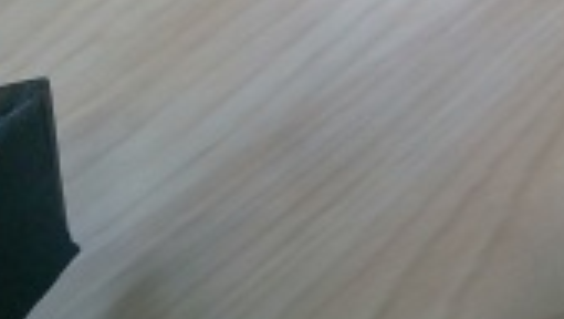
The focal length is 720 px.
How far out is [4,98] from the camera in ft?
0.273

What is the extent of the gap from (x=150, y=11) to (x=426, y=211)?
63 mm

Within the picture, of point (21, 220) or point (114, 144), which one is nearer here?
point (21, 220)

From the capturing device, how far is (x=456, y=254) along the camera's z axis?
0.116m

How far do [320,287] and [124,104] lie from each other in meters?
0.047

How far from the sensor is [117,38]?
0.439 feet

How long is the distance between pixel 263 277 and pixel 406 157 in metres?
0.031

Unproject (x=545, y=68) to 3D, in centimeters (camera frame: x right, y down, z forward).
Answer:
(4.9, -1.7, 12.9)

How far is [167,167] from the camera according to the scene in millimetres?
123

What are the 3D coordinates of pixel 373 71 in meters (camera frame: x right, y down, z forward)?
(0.017, -0.016, 0.130)

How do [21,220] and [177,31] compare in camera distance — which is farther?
[177,31]

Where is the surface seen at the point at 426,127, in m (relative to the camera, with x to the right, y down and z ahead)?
(0.025, -0.006, 0.125)

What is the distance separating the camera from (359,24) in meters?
0.134

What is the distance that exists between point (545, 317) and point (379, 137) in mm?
39

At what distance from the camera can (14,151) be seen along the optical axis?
0.264 feet

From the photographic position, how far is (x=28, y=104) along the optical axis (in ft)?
0.271

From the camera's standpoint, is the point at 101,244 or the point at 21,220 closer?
the point at 21,220

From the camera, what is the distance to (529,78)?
0.128 meters

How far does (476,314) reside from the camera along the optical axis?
112 millimetres

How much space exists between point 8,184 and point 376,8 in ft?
0.260

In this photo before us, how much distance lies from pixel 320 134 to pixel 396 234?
0.022 meters
